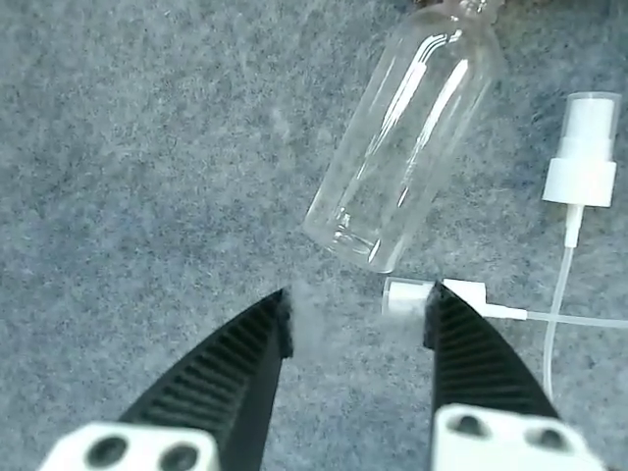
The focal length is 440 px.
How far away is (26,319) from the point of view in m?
0.243

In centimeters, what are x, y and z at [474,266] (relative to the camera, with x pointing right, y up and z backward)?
(7.0, -1.3, -19.3)

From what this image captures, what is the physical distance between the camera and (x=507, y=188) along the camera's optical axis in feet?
0.603

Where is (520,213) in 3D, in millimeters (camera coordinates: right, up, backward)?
(86, 9, -185)

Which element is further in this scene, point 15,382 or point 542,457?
point 15,382

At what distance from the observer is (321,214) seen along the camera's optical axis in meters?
0.200

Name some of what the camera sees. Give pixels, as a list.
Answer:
- clear plastic bottle [401, 148]

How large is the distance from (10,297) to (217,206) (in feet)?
0.438

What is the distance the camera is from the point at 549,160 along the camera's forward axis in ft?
0.586

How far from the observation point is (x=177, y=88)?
201mm

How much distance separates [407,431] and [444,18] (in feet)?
0.605

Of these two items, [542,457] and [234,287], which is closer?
[542,457]

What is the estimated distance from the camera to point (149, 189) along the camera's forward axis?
214 millimetres

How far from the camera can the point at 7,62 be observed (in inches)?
8.43

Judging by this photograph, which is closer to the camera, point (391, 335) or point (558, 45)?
point (558, 45)

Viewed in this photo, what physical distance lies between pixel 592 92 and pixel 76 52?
22.0 cm

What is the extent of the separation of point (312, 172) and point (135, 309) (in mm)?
117

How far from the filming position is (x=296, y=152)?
197 millimetres
